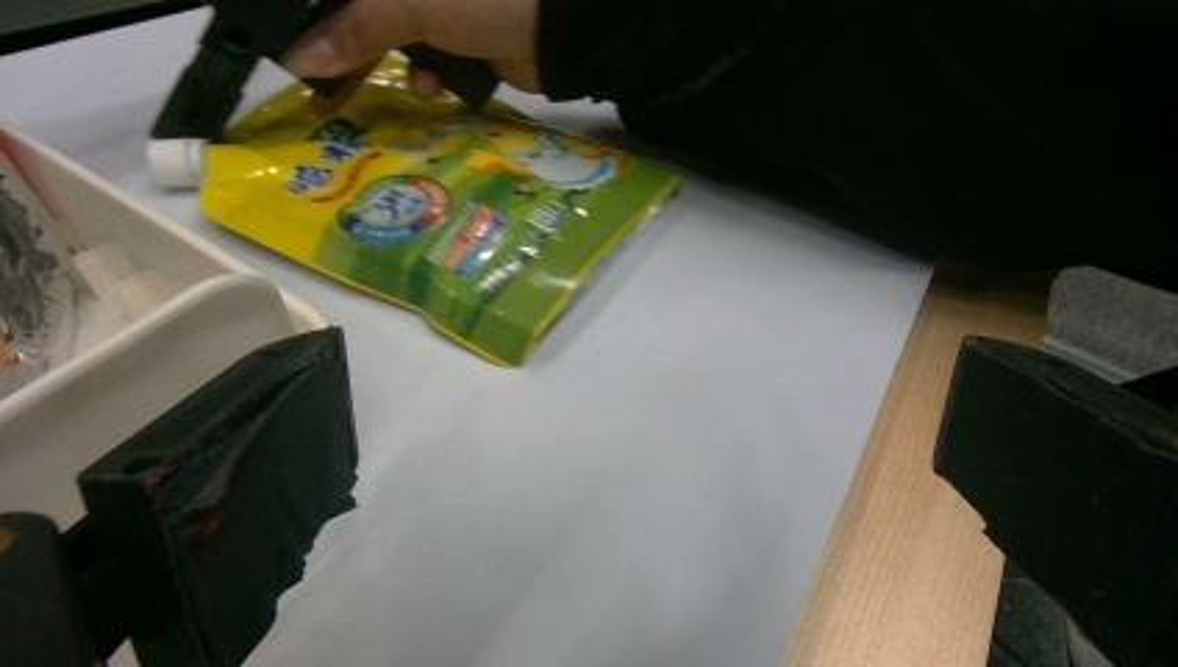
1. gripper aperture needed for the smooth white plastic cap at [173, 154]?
roughly 25 mm
